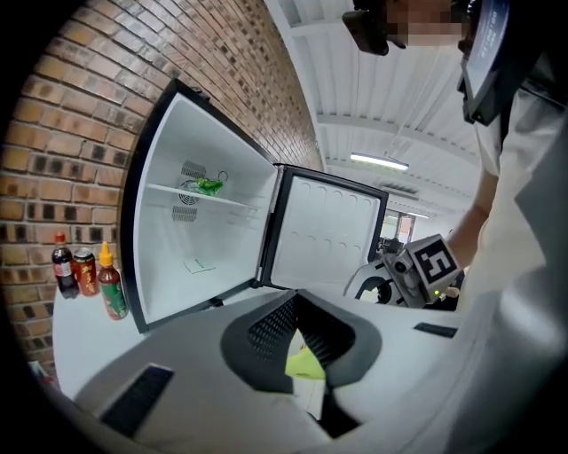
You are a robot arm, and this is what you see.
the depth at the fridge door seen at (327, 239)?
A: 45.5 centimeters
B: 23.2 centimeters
A: 45.5 centimeters
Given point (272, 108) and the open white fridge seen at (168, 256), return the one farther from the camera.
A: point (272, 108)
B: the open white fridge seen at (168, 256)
A: point (272, 108)
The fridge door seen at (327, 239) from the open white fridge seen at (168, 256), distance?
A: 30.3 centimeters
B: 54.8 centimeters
B: 54.8 centimeters
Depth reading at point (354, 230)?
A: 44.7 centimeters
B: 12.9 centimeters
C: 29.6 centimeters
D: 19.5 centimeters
A: 44.7 centimeters
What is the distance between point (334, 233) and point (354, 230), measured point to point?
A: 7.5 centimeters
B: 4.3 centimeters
A: 7.5 centimeters
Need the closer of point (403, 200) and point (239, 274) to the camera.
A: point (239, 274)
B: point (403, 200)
A: point (239, 274)
